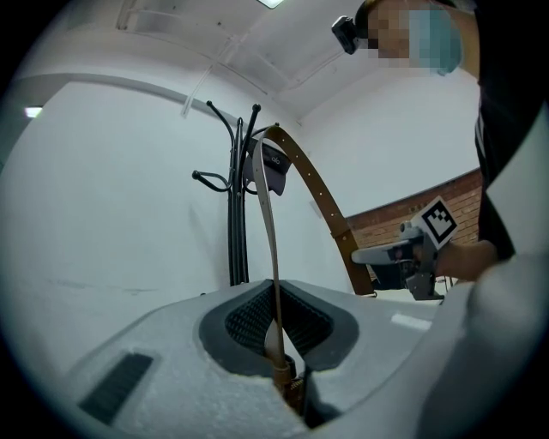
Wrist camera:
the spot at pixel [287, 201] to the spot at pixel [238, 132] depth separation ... 601 mm
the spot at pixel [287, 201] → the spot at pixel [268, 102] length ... 1397 mm
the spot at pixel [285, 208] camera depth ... 1007 mm
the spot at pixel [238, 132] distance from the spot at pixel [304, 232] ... 894 mm
